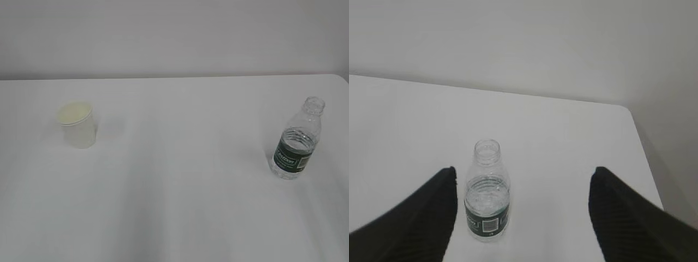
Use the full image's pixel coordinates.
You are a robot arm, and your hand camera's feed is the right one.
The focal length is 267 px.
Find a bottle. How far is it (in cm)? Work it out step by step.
Location: (486, 191)
Opposite edges: (466, 188), (509, 188)
Apparent span = 509 - 466 = 43 px
Real span: about 5.4 cm
Depth = focal length * real span / apparent span = 267 * 5.4 / 43 = 33.5 cm
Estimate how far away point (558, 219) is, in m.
0.43
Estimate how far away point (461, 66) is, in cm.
65.0
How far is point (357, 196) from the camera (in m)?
0.43
